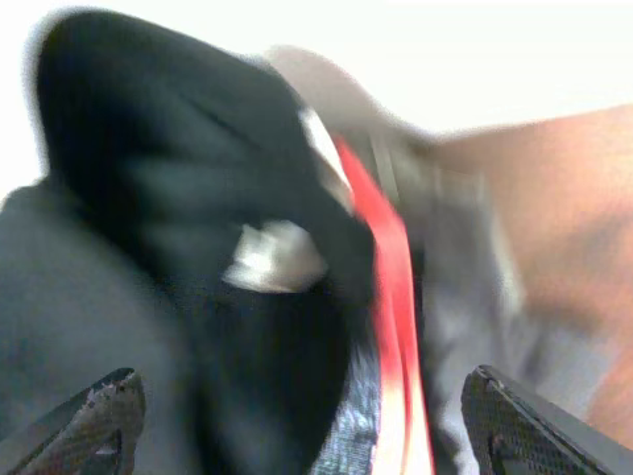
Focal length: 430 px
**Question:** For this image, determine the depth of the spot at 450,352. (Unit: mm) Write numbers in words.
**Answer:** two hundred twenty-four millimetres

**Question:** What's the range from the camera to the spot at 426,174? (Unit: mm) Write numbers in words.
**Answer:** three hundred millimetres

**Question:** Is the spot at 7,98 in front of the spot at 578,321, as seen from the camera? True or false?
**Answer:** false

